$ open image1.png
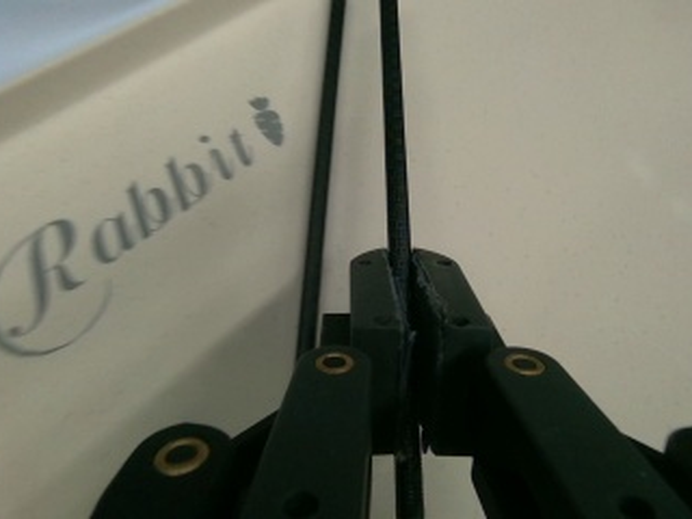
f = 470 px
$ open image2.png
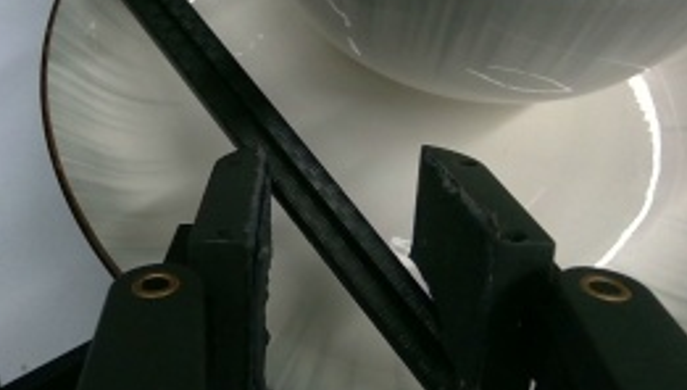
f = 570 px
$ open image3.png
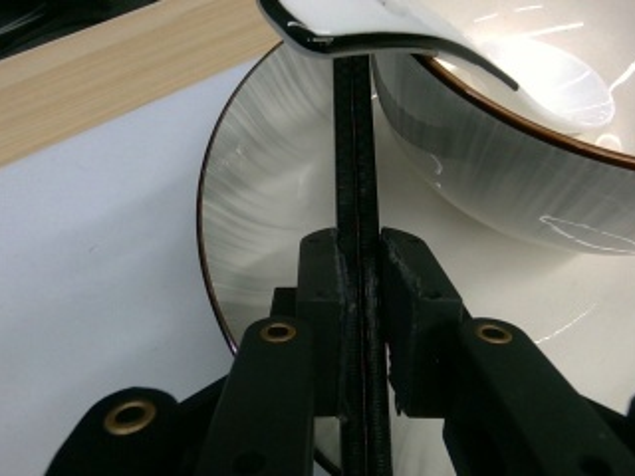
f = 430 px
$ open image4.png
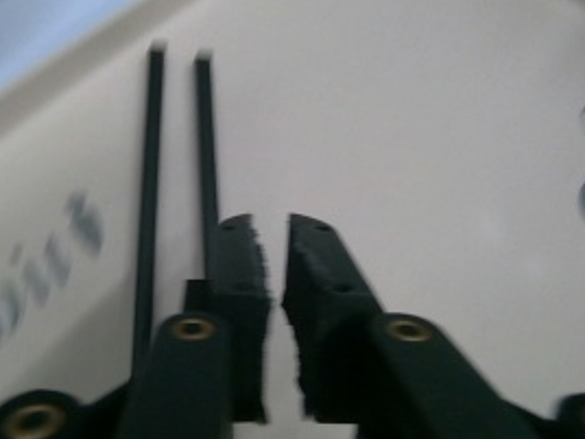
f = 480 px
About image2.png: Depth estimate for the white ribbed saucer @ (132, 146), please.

13.3 cm, roughly.

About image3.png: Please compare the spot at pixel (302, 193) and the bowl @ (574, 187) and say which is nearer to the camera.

Pretty sure it's the bowl @ (574, 187).

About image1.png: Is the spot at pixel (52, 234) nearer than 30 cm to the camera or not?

yes

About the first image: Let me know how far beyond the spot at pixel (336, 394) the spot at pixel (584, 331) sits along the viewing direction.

The gap is 8.2 cm.

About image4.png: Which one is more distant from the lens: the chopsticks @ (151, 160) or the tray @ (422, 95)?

The tray is the farther one.

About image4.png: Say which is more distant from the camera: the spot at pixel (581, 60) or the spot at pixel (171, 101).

The spot at pixel (581, 60), I'd say.

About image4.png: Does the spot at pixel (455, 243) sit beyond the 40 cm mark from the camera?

no

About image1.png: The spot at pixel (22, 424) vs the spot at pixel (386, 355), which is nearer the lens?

Looks like the spot at pixel (386, 355).

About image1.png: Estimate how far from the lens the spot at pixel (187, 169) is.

I'd say 14.8 cm.

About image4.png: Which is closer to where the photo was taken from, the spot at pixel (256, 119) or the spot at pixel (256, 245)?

The spot at pixel (256, 245).

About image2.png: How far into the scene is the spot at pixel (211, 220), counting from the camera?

7.1 cm, roughly.

